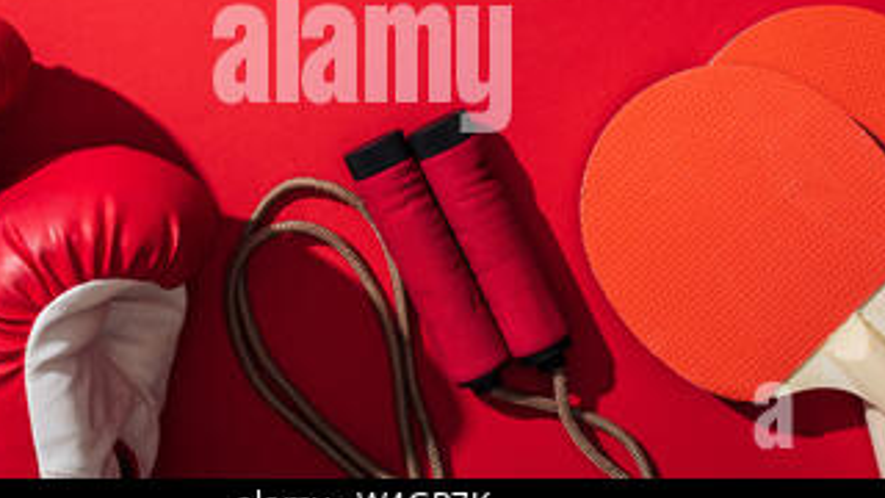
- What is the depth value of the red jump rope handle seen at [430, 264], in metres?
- I'd estimate 0.660 metres.
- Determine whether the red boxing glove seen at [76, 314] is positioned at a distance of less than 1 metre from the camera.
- yes
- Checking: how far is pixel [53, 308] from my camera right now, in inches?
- Its depth is about 22.2 inches.
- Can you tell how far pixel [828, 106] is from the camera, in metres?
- Depth: 0.640 metres.
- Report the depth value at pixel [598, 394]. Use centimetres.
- Its depth is about 69.2 centimetres.
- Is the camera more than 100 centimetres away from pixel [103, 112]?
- no
